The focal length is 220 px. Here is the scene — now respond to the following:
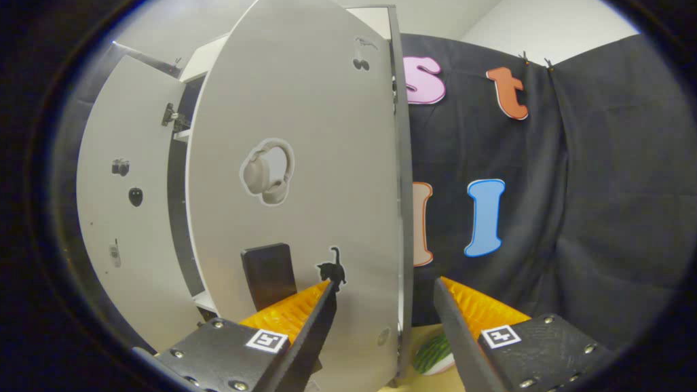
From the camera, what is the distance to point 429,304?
0.689 meters

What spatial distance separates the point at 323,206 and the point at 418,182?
0.523 meters

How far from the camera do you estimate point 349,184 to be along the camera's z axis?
0.739 feet

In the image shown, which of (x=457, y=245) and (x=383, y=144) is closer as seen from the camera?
(x=383, y=144)

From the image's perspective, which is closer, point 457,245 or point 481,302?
point 481,302

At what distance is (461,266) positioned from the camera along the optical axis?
0.671 meters

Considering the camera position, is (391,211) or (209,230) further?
(391,211)

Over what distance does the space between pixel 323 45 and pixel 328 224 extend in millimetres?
217

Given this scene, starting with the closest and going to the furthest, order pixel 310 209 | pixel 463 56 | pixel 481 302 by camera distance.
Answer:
pixel 481 302 → pixel 310 209 → pixel 463 56

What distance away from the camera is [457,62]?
2.022ft

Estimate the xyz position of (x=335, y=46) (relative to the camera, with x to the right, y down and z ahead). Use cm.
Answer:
(-2.4, -19.7, 19.7)

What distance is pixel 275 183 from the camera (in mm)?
157

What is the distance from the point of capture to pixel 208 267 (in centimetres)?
10.8

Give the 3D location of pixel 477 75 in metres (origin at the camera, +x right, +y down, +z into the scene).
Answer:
(0.480, -0.540, 0.611)

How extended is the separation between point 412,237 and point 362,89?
0.240 metres

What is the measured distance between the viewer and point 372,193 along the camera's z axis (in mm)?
254

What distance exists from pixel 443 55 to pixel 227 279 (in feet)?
3.140

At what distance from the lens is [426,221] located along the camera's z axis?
2.184 ft

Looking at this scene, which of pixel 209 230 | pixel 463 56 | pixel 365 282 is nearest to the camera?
pixel 209 230

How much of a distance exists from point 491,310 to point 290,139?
0.192 meters

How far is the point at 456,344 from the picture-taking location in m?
0.075

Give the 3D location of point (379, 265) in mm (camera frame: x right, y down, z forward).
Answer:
(38, 102, 265)

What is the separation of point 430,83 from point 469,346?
80.7cm
